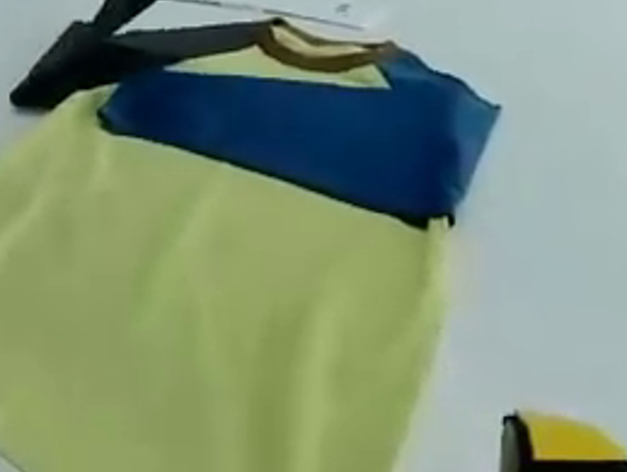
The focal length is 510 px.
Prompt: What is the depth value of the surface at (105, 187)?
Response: Roughly 34.1 centimeters

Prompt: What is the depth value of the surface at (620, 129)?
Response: Roughly 39.5 centimeters

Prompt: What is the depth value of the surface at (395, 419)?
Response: Roughly 24.6 centimeters

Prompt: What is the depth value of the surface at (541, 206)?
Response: Roughly 33.8 centimeters

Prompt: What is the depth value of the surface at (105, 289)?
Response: Roughly 29.0 centimeters

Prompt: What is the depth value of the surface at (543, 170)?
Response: Roughly 36.2 centimeters

